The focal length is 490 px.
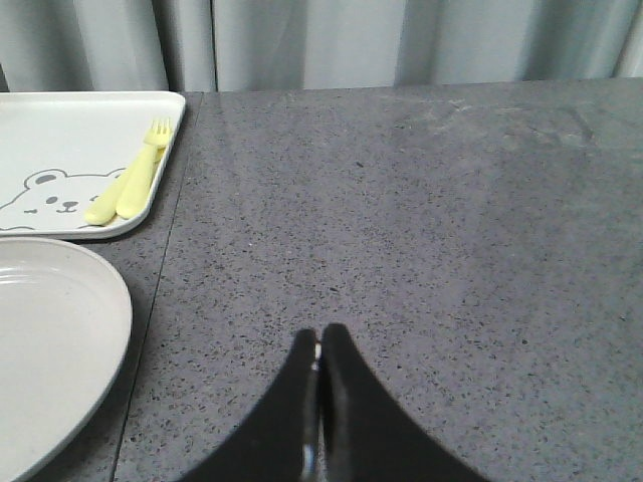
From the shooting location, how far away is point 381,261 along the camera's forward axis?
0.376 metres

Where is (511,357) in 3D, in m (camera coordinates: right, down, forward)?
(0.119, 0.079, 0.306)

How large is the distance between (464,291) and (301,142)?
254 mm

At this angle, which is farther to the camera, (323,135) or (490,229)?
(323,135)

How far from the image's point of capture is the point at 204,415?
0.275 m

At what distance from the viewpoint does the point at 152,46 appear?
59.8cm

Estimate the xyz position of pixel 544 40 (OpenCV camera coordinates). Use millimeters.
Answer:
(298, -250, 660)

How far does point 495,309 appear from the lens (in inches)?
13.32

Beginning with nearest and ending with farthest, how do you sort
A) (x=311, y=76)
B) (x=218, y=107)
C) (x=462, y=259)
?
(x=462, y=259), (x=218, y=107), (x=311, y=76)

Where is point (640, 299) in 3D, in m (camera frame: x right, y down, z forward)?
(0.224, 0.049, 0.347)

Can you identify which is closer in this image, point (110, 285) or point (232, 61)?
point (110, 285)

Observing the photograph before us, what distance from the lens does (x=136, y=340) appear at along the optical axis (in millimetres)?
317

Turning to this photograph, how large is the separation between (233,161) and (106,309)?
21.7 centimetres

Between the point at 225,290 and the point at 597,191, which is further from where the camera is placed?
the point at 597,191

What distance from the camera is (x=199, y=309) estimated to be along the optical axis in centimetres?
33.7

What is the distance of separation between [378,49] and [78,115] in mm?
366

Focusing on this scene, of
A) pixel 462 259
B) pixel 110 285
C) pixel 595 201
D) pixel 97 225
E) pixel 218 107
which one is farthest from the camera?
pixel 218 107

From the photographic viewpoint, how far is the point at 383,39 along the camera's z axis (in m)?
0.622

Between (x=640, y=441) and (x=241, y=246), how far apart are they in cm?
28.2

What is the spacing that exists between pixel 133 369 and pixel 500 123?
462mm

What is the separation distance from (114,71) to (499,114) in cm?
46.7

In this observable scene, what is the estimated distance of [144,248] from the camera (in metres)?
0.387

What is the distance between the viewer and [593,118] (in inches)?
22.55
